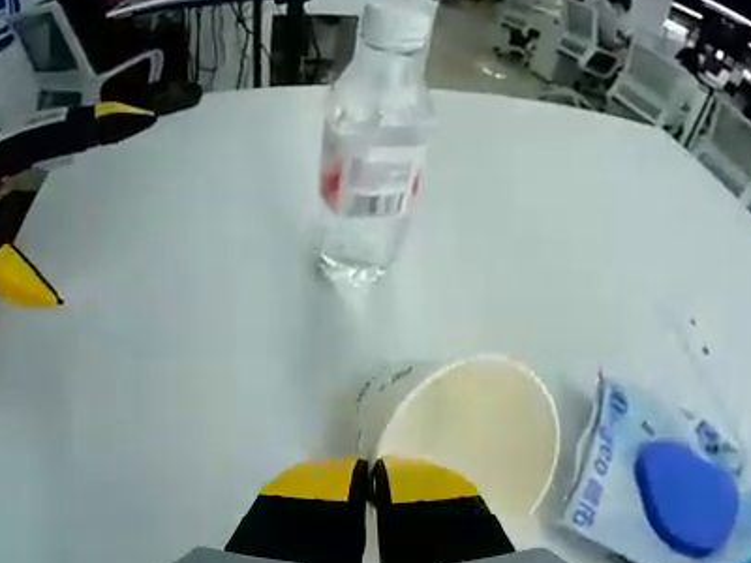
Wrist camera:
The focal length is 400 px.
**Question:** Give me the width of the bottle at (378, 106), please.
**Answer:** 5.4 cm

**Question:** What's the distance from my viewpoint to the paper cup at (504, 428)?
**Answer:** 13.0 cm

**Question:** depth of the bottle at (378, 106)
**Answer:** 17.9 cm

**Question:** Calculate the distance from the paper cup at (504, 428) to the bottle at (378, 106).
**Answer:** 15.2 cm

